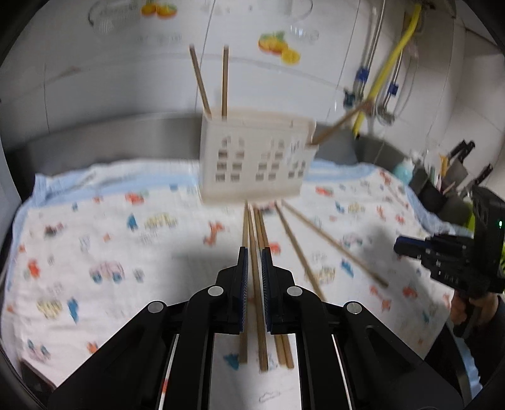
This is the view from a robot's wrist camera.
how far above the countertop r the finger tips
4.1 in
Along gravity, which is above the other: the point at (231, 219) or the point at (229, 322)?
The point at (229, 322)
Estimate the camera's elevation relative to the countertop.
8.4 in
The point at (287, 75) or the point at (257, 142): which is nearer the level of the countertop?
The point at (257, 142)
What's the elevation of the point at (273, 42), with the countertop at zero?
10.8 in
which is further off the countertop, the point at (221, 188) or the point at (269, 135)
The point at (269, 135)
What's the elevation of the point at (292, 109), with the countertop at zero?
5.2 in
